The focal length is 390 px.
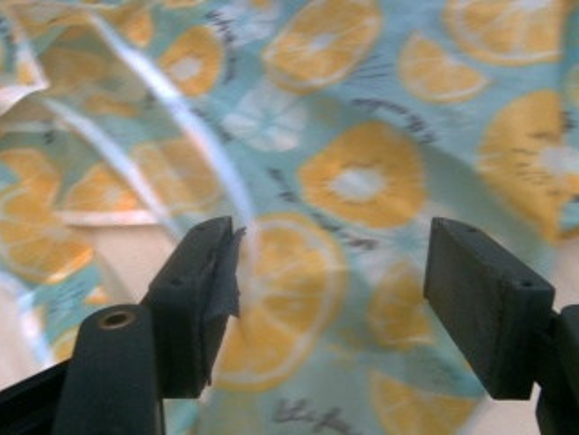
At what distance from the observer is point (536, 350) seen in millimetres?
68

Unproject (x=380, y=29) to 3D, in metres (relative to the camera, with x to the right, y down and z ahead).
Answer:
(0.042, -0.086, 0.179)

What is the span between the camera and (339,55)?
18.1 cm

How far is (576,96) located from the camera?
7.24 inches

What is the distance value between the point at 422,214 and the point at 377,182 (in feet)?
0.079

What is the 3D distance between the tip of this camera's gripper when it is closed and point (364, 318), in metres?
0.051

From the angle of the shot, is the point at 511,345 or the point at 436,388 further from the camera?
the point at 436,388

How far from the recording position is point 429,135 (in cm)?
16.9

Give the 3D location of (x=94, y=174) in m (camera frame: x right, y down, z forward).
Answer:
(-0.094, -0.021, 0.190)

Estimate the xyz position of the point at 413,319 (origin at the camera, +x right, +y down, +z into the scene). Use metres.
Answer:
(0.046, 0.038, 0.145)

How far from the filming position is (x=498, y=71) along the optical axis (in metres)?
0.169

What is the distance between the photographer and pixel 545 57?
17.0 centimetres

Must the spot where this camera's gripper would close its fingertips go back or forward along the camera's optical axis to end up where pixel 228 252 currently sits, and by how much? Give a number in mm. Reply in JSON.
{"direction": "back", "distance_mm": 20}

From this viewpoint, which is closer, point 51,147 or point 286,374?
point 286,374

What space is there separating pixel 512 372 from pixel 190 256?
2.51 inches

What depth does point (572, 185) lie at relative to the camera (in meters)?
0.172

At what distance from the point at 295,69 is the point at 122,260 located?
119mm

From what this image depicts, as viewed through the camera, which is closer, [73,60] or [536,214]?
[536,214]

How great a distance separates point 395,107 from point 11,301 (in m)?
0.191

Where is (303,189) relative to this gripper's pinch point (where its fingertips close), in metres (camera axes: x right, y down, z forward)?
(-0.004, -0.019, 0.062)

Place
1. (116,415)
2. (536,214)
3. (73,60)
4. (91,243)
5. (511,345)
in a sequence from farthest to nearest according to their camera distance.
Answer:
(73,60) → (91,243) → (536,214) → (511,345) → (116,415)

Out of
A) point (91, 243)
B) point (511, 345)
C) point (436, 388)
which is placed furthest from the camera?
point (91, 243)

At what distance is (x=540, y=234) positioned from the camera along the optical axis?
15.7 cm

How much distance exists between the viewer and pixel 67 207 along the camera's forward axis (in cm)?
18.5

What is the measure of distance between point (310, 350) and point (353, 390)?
0.021 metres

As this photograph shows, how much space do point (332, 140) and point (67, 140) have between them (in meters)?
0.130

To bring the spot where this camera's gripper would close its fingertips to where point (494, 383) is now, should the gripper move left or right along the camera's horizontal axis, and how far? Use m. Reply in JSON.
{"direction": "right", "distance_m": 0.028}
